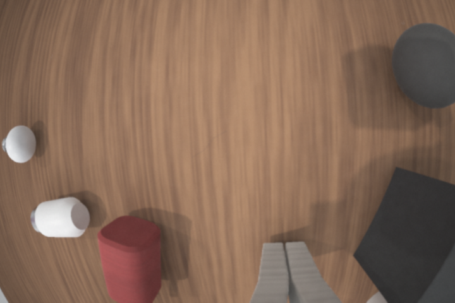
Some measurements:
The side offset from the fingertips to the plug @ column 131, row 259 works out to 6 centimetres to the left.
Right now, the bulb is 17 centimetres from the gripper tips.
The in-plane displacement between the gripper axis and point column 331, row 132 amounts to 2 centimetres to the right and 6 centimetres up.
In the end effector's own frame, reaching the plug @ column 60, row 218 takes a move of 11 centimetres to the left, 2 centimetres up and 2 centimetres back.
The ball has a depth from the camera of 6 centimetres.
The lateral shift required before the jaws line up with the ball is 5 centimetres to the right.
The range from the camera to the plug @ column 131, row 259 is 7 centimetres.
